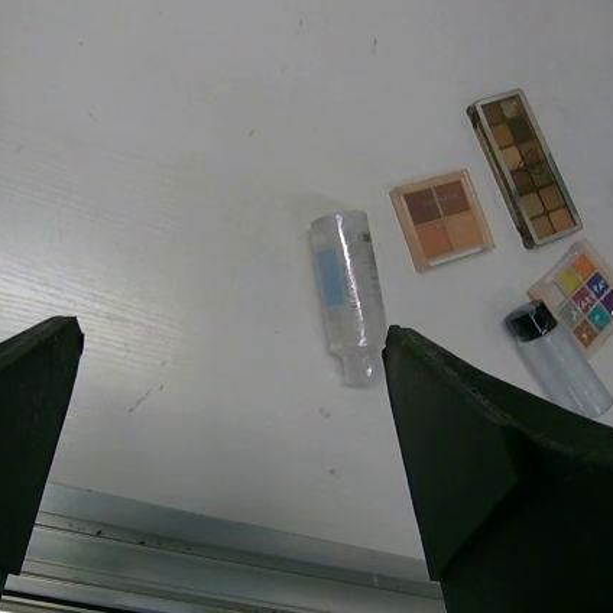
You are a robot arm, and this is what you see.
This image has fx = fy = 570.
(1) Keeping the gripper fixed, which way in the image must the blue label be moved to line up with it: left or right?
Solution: left
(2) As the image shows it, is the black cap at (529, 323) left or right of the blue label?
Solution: right
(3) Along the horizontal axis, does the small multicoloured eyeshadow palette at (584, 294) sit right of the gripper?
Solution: yep
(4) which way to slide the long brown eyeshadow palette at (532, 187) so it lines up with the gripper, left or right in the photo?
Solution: left
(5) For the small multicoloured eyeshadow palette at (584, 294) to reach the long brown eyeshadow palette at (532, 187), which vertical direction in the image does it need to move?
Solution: up
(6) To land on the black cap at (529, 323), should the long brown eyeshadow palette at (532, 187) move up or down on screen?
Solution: down
